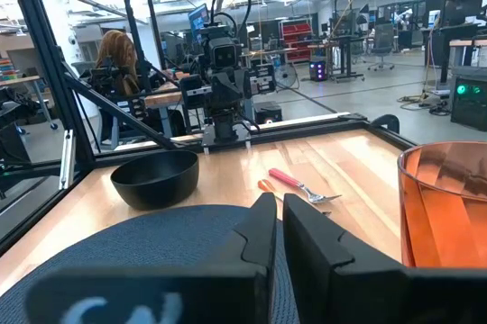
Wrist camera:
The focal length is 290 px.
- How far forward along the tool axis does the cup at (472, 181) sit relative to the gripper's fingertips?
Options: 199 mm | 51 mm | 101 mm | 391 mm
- 101 mm
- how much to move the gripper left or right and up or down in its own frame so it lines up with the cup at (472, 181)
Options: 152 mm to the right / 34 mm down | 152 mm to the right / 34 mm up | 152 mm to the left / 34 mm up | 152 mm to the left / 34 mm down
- 152 mm to the right / 34 mm down
